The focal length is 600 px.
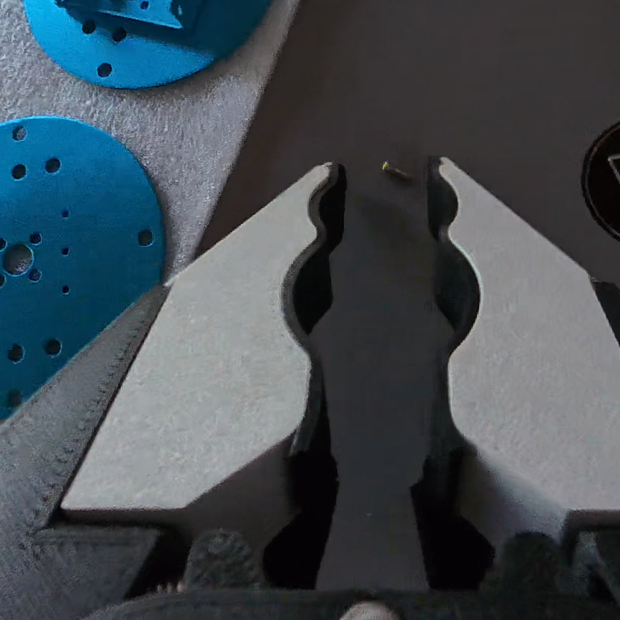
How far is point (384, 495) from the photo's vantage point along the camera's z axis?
147mm

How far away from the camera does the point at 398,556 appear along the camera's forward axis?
0.478 feet

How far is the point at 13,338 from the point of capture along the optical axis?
0.555 feet

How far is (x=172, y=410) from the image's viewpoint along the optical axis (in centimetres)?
8.1

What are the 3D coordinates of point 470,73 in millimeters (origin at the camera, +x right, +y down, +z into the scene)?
(44, -63, 148)

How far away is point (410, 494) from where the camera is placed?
0.146 m

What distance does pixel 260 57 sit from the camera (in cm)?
16.1

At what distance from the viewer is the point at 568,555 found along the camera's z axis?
6.5 cm

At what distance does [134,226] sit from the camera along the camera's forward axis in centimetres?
16.4

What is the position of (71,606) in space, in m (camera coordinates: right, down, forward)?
(-0.021, 0.027, 0.065)

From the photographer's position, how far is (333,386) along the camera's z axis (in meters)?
0.152
